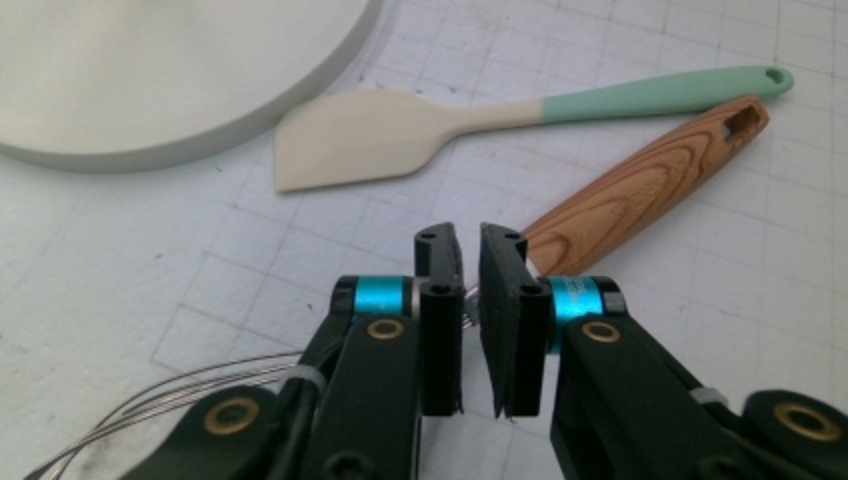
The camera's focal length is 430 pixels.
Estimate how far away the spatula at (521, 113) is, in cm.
17.1
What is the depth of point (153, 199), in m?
0.161
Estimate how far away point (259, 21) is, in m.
0.178
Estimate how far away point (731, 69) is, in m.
0.177
